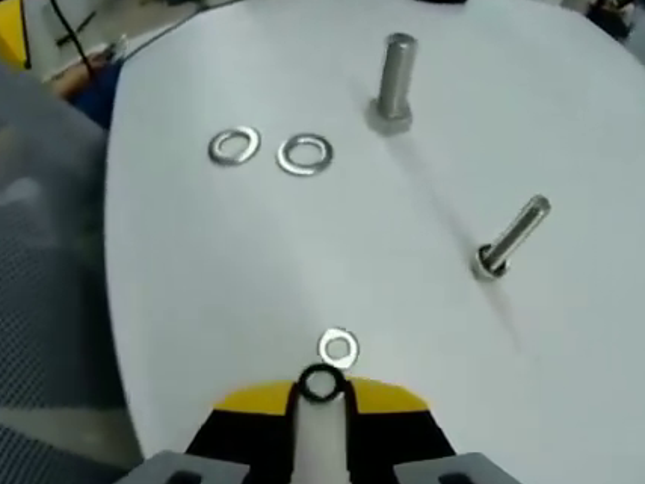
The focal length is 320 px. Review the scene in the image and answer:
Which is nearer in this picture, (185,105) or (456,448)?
(456,448)

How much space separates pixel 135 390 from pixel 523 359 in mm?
198

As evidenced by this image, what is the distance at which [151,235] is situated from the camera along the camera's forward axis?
173mm

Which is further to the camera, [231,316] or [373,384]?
[231,316]

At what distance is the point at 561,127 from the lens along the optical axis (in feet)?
0.734

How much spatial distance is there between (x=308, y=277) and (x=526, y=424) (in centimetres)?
13.8

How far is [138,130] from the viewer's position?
224mm

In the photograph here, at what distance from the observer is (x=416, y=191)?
185mm

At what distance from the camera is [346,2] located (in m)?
0.354

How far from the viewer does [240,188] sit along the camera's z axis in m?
0.188

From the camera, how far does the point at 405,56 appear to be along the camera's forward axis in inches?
6.39

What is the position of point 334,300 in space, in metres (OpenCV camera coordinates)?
(0.006, 0.028, 0.153)

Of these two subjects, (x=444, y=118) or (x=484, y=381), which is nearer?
(x=484, y=381)

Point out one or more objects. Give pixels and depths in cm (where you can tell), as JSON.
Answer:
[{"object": "white table", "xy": [600, 372]}, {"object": "large steel bolt", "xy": [391, 83], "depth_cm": 18.1}, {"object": "small steel ring washer", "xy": [320, 384]}, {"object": "small steel bolt", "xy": [509, 239], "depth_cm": 12.9}]

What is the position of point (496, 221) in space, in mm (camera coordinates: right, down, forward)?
(105, -12, 174)

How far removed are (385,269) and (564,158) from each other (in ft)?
0.634

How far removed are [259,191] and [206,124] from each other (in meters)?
0.084

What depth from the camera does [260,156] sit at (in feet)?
0.659
